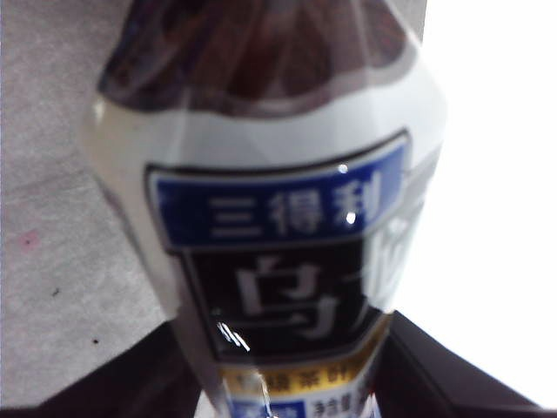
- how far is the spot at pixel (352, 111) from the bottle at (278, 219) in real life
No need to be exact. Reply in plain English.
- Close to 0.27 metres.
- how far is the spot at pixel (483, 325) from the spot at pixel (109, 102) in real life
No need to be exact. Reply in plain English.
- Close to 0.72 metres.
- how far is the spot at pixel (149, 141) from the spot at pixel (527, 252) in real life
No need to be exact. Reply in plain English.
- Close to 0.63 metres.
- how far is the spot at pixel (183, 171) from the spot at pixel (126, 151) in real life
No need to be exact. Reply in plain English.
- Close to 0.03 metres.
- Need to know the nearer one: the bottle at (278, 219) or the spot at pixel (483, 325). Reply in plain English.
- I'd say the bottle at (278, 219).
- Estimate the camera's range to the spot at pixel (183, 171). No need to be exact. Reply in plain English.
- Somewhere near 0.16 metres.
